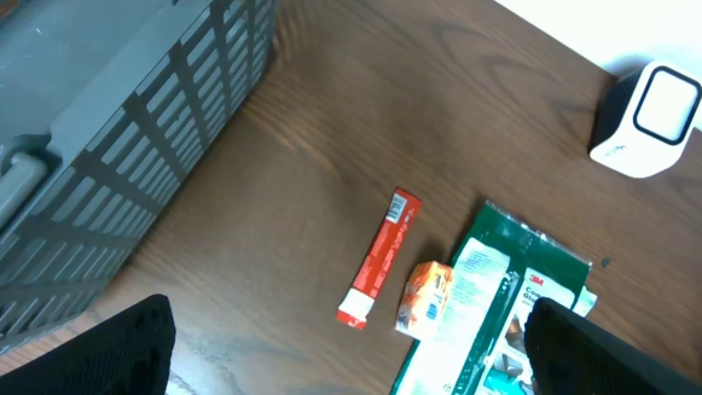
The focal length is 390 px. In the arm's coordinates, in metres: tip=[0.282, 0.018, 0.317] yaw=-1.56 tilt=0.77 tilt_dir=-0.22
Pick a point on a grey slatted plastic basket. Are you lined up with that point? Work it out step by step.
Grey slatted plastic basket: at (131, 129)
Where the gripper would land if lowered straight down: (282, 300)
Error right in the picture ~ -0.097 m
Error up in the picture ~ 0.091 m
Picture right, in the arm's axes = (cos(yaw), sin(yaw)) = (cos(-1.56), sin(-1.56)) = (0.011, -1.000)
Picture up, in the arm's axes = (-sin(yaw), cos(yaw)) = (1.000, 0.011)
Move = error right * picture right + error up * picture up = -0.097 * (0.011, -1.000) + 0.091 * (1.000, 0.011) = (0.090, 0.098) m
Goal = tip + move = (0.282, 0.018) + (0.090, 0.098) = (0.372, 0.116) m
Distance to move = sqrt(0.090**2 + 0.098**2) = 0.133 m
Lined up (within 0.02 m)? 0.133 >= 0.02, so no
